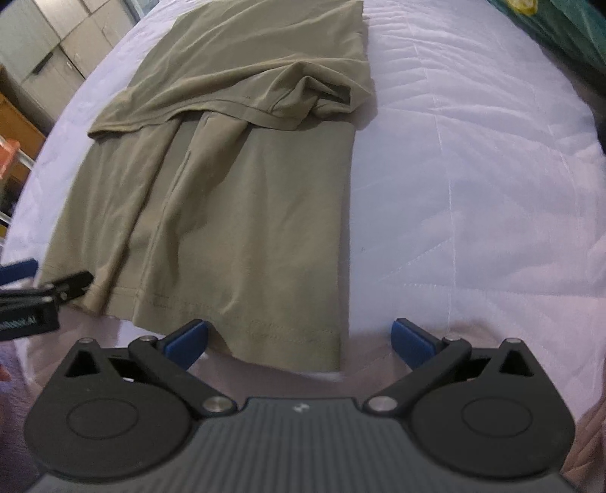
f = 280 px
| the spot at pixel x=183, y=166 z-depth | 17.5 centimetres |
| distant one of the bedspread seen at x=474, y=190, the spot at pixel x=343, y=120 | the spot at pixel x=343, y=120 |
| the spot at pixel x=391, y=104 z distance from camera | 19.4 centimetres |
